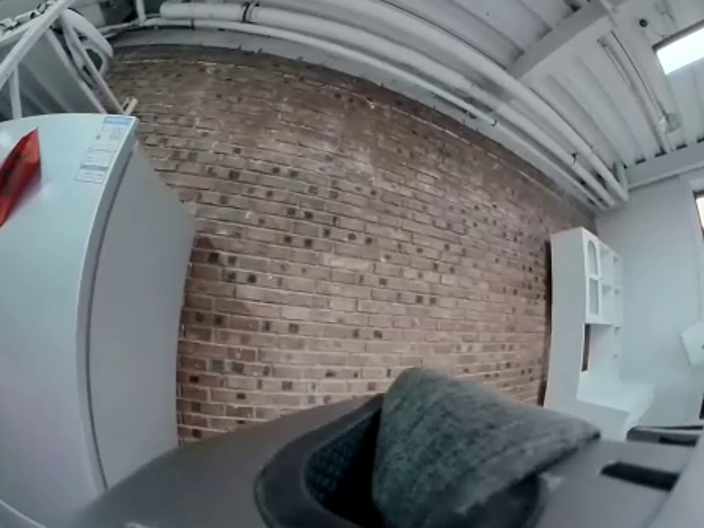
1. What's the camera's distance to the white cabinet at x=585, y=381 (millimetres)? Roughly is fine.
~1450 mm.
